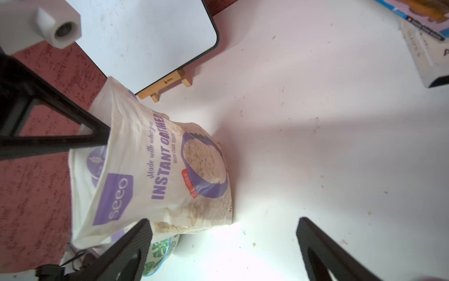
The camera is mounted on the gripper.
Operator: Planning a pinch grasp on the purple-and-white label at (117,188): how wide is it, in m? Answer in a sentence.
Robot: The estimated width of the purple-and-white label at (117,188) is 0.019 metres.
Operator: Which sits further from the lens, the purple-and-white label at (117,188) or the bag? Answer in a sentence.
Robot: In this photo, of the bag and the purple-and-white label at (117,188), the more distant one is the bag.
